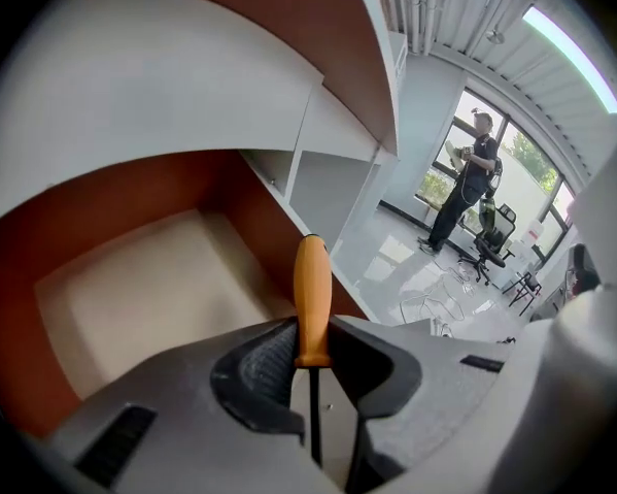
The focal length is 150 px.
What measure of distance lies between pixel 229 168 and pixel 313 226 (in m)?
0.66

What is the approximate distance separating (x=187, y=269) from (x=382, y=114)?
321 mm

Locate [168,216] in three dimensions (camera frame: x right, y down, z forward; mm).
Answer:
(-189, -40, 166)

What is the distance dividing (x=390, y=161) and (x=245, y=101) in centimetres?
152.9

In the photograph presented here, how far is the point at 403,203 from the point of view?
7.859 feet

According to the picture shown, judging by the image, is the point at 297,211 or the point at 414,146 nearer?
the point at 297,211

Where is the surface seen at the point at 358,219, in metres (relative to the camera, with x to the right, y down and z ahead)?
(0.543, -0.298, 1.606)

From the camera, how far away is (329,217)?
2.448 feet

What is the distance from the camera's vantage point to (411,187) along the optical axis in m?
2.20

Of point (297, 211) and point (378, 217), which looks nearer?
point (297, 211)

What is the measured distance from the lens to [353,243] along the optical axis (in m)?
1.35

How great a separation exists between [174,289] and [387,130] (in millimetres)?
421

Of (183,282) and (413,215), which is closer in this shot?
(183,282)

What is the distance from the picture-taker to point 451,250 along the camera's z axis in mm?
2124

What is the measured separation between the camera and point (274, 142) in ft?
0.35

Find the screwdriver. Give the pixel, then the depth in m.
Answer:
(313, 287), 0.100 m

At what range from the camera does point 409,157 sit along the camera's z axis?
6.566 feet

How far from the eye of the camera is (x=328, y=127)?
0.522 ft
